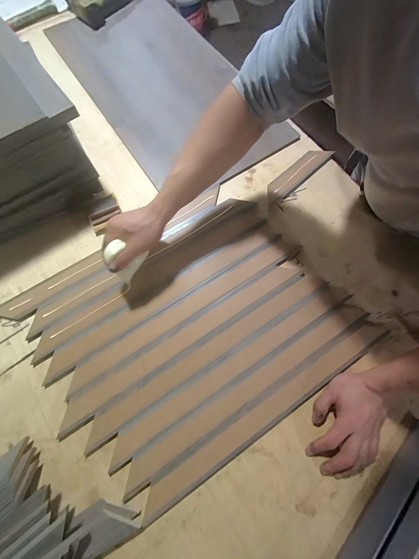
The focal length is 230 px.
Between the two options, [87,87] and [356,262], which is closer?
[356,262]

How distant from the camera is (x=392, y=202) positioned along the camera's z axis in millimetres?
396

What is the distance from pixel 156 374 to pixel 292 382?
0.24 metres

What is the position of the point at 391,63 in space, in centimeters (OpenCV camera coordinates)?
(16.3, -19.3, 20.7)

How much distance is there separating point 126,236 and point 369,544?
23.65 inches

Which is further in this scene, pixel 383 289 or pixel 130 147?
pixel 130 147

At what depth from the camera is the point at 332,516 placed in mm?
362

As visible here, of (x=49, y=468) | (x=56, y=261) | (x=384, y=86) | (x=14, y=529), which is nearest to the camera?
(x=384, y=86)

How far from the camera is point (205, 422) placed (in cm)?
39.3

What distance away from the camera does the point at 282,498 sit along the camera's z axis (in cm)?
37.5

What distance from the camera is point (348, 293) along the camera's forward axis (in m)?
0.46

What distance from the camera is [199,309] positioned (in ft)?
1.46

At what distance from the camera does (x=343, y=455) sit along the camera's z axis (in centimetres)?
37.0

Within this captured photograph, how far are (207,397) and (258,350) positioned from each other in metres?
0.12

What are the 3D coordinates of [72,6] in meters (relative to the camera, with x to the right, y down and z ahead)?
(-0.415, -0.824, 0.697)

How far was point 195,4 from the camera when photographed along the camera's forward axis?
177.8cm

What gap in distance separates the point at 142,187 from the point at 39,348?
39.1 cm

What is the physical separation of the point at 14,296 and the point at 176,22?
0.89 m

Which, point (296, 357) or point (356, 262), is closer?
point (296, 357)

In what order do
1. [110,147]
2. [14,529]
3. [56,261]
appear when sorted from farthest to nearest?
[110,147] → [56,261] → [14,529]

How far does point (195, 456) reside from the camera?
378 millimetres

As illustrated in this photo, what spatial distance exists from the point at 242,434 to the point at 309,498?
14.2 cm

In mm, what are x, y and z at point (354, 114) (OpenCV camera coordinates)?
(157, -179, 250)
